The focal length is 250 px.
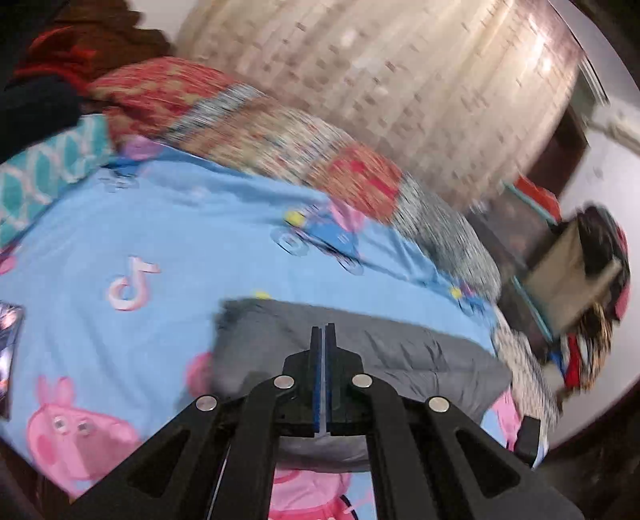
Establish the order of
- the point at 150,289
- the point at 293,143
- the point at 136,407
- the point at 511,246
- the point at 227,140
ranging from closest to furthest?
1. the point at 136,407
2. the point at 150,289
3. the point at 227,140
4. the point at 293,143
5. the point at 511,246

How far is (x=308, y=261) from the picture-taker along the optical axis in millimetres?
524

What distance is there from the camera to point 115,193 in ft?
1.210

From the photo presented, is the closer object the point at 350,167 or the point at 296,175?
the point at 296,175

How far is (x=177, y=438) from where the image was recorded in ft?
0.160

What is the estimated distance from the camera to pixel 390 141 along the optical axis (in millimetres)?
1165

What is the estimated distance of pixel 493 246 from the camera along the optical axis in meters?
1.120

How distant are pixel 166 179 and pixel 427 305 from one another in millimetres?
737

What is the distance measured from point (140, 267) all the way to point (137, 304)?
0.237 feet

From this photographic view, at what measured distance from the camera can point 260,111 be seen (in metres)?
0.633

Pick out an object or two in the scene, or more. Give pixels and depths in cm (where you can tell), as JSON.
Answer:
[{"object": "patterned curtain", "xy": [400, 72], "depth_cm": 89.5}, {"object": "patchwork quilt", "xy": [280, 136], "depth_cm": 62.3}, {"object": "sheet", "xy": [160, 224], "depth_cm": 38.5}, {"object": "jacket", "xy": [400, 347]}, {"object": "teal pillow", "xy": [44, 172]}]

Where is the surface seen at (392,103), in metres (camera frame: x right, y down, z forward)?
(0.374, -0.876, 1.016)

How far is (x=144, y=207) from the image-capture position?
390mm

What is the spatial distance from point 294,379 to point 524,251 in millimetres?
1368

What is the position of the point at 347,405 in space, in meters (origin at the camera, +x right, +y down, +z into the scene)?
(0.008, 0.043, 0.070)

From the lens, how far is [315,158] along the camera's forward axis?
0.636 meters

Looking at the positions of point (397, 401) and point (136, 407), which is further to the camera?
point (136, 407)

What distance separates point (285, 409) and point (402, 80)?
1404 millimetres
